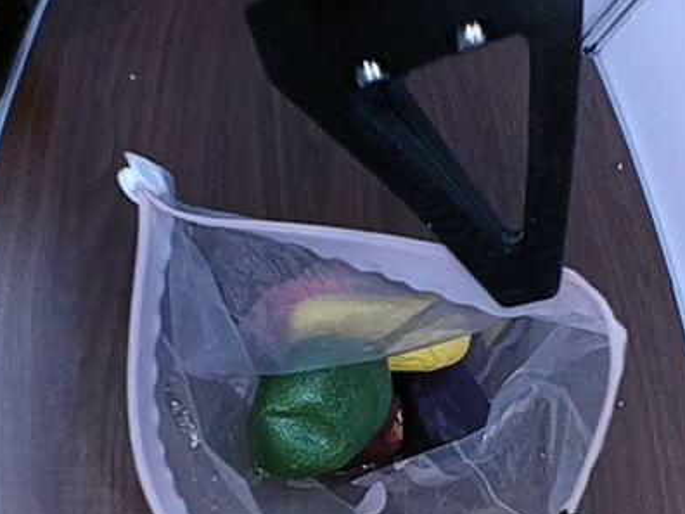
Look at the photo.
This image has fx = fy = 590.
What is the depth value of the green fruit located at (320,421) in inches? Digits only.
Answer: 11
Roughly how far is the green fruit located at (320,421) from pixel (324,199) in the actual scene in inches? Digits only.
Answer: 10
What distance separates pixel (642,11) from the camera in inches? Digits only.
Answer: 28
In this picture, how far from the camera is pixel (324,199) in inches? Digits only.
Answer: 20
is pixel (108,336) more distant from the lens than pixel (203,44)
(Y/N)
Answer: N
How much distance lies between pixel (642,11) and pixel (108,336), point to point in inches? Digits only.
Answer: 31
